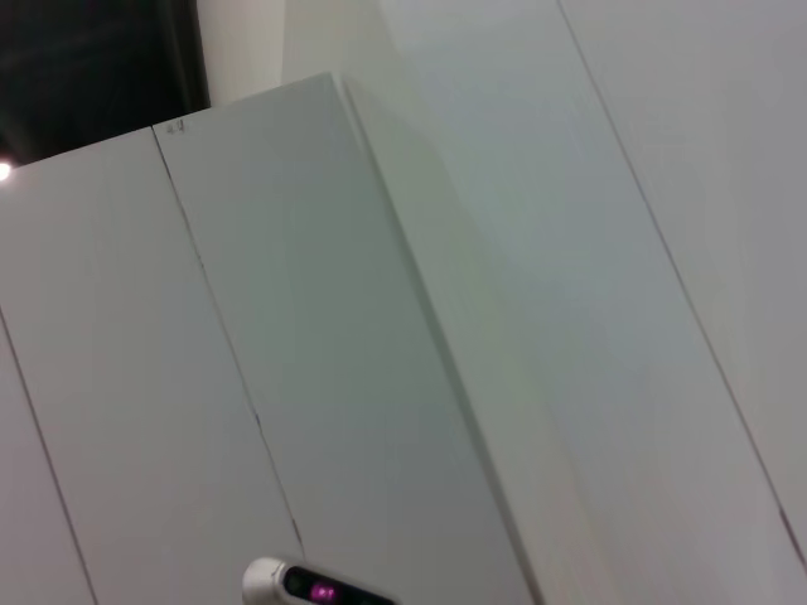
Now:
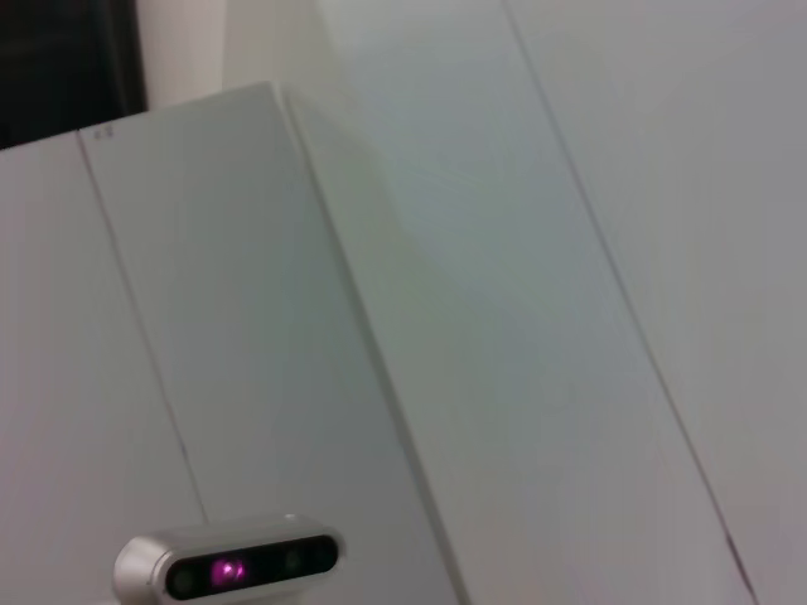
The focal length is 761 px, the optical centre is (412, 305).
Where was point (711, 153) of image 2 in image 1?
[762, 153]
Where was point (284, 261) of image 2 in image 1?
[347, 247]
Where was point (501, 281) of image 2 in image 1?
[560, 268]
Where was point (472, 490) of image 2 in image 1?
[532, 465]
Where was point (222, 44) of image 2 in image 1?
[283, 36]
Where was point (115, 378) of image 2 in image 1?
[193, 360]
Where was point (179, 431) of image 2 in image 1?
[254, 409]
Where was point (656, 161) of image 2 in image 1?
[709, 159]
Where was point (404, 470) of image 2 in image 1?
[465, 446]
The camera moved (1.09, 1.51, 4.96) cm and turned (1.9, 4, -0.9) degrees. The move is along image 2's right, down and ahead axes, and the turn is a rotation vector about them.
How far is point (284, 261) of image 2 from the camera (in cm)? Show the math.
Match in image 1: (347, 247)
Lens distortion: small
With the camera's turn undone = (347, 247) rotated by (-1.9, -4, 0.9) degrees = (294, 271)
Disparity in x = 294 - 284 = 10 px
Pixels from centre = 294 - 412 = -118 px
Depth = (focal length · move right - pixels from centre · move ahead) / disparity = (761 · 1.09 - (-118) · 4.96) / 10 = (829.49 - (-585.28)) / 10 = 1414.77 / 10 = 141.5 cm
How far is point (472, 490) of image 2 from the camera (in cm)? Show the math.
Match in image 1: (532, 465)
Lens distortion: small
With the camera's turn undone = (532, 465) rotated by (-1.9, -4, 0.9) degrees = (476, 492)
Disparity in x = 476 - 472 = 4 px, too small to triangulate
Depth ≈ 111.0 cm
